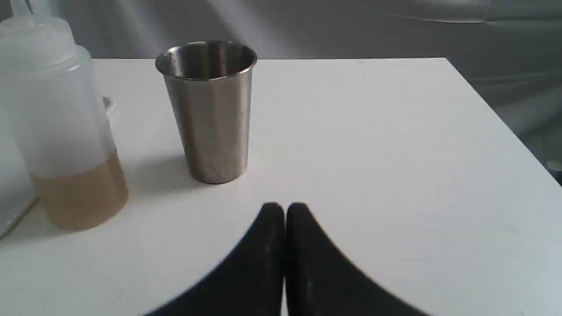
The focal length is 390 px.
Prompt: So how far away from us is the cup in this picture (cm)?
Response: 34.6 centimeters

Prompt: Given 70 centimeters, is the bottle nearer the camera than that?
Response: yes

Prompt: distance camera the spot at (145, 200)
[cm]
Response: 37.7 centimeters

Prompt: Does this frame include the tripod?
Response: no

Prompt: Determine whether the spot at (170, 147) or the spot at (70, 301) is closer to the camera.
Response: the spot at (70, 301)

